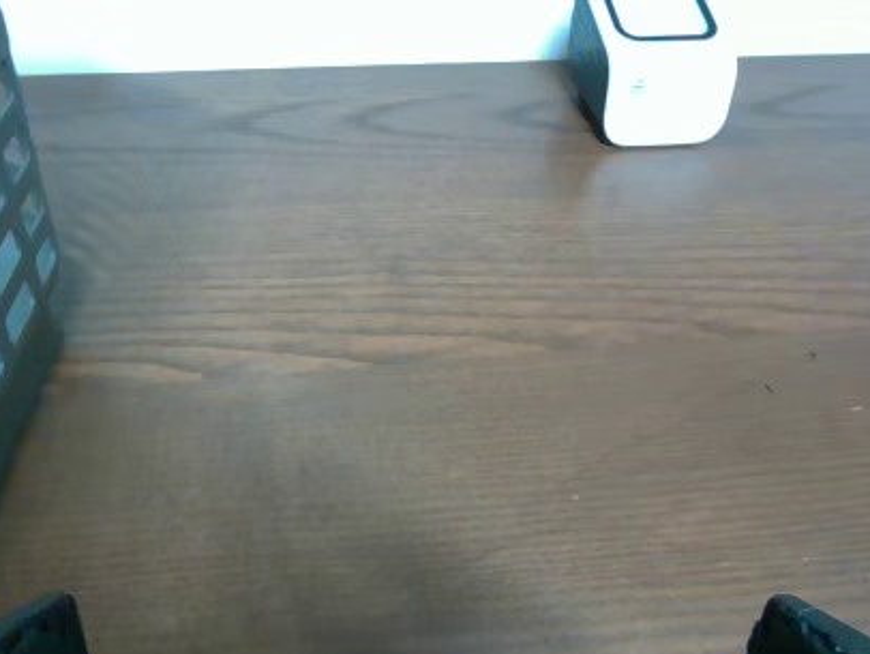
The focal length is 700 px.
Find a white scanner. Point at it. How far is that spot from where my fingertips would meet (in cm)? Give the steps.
Where the fingertips would meet: pixel (405, 633), depth: about 9.5 cm
White scanner: pixel (652, 56), depth: about 42.9 cm
Forward = object depth - fingertip depth = 42.9 - 9.5 = 33.4 cm
Right of the fingertips: about 15.0 cm
Down from the fingertips: about -23.8 cm
Distance = sqrt(forward^2 + right^2 + down^2) = sqrt(33.4^2 + 15.0^2 + (-23.8)^2) = 43.7 cm
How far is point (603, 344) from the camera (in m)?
0.333
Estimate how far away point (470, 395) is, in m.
0.307
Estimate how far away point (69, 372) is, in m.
0.309
